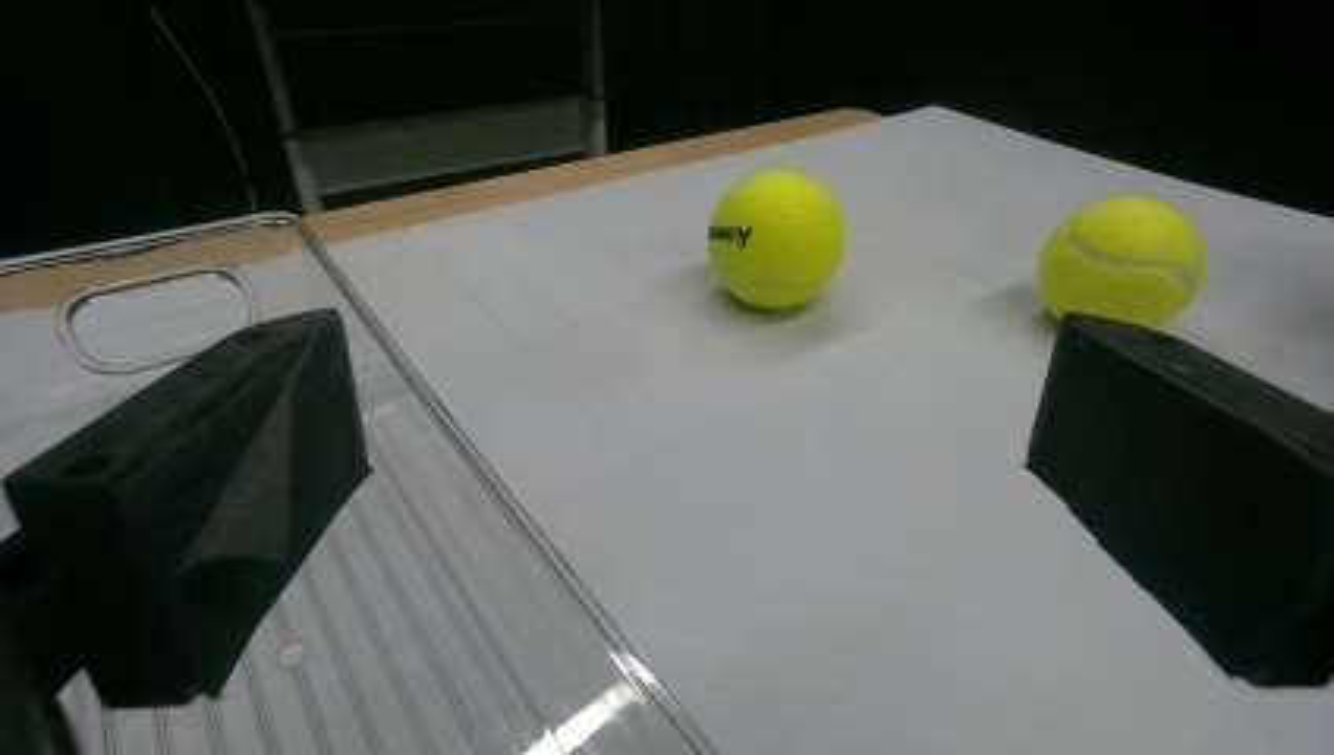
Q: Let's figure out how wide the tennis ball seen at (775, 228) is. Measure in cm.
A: About 6.4 cm
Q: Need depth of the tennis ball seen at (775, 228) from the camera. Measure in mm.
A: About 308 mm
